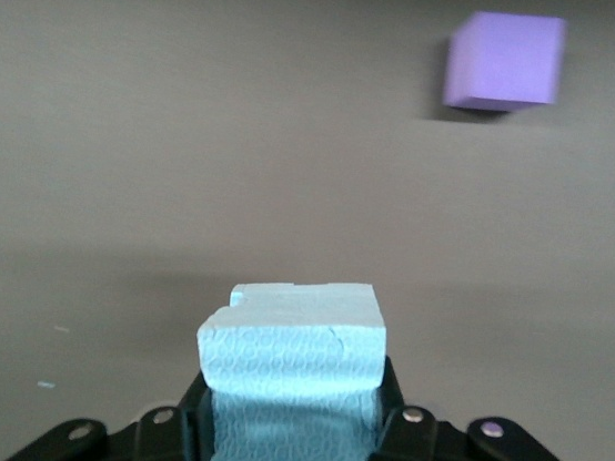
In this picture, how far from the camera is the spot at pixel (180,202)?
approx. 38.8 centimeters
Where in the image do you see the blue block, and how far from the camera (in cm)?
(294,390), 13.5 centimeters
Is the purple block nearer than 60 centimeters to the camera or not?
yes
